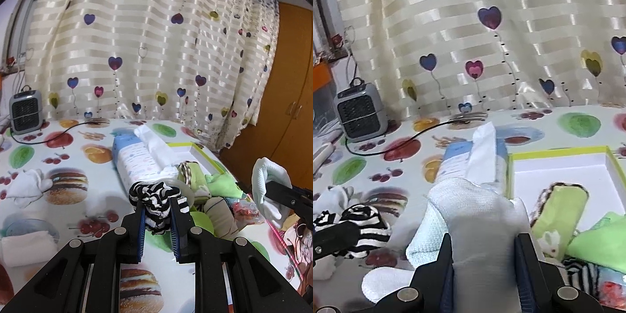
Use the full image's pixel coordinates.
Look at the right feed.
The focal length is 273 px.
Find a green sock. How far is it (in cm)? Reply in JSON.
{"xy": [563, 209], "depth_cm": 28.9}
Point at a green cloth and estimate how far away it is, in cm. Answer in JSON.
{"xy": [616, 240], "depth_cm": 23.6}
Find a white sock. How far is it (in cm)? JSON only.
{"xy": [475, 227], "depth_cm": 10.9}
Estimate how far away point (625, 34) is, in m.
0.527
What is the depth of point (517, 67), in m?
0.687
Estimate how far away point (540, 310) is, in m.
0.073
